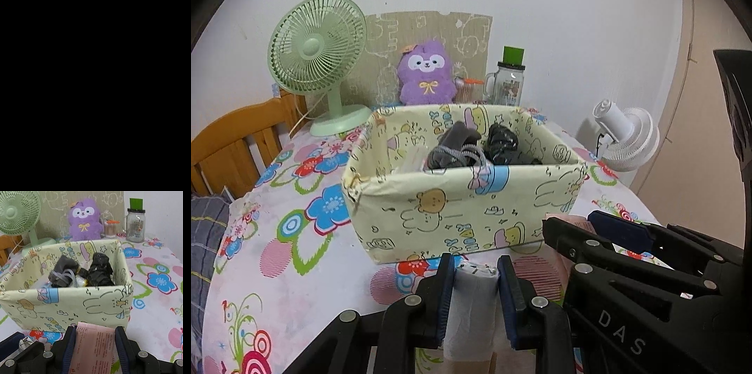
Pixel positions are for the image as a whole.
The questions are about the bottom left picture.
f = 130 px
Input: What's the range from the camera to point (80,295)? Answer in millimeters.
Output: 137 mm
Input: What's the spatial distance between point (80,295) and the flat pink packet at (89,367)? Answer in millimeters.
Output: 74 mm
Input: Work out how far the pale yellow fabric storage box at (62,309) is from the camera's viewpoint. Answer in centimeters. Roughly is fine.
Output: 15 cm
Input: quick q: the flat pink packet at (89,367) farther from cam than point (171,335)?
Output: No
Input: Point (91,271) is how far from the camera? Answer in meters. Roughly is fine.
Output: 0.22 m
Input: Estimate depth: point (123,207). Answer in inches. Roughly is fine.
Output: 21 in
